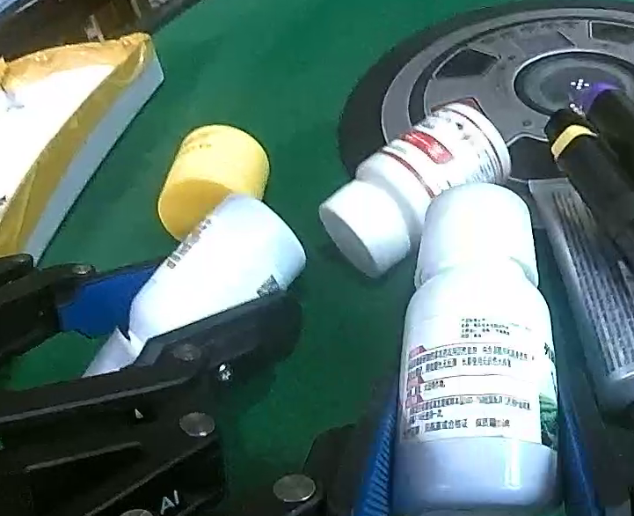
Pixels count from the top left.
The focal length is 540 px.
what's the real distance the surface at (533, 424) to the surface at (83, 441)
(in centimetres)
About 8.5 cm.
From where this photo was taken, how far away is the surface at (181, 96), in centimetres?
The surface at (181, 96) sits about 33.9 cm away.
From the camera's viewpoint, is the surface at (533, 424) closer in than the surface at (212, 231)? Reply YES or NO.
YES
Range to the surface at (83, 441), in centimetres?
9.3 cm.
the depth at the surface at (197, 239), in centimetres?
Roughly 15.9 cm.
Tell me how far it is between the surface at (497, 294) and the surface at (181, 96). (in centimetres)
Looks like 28.7 cm.
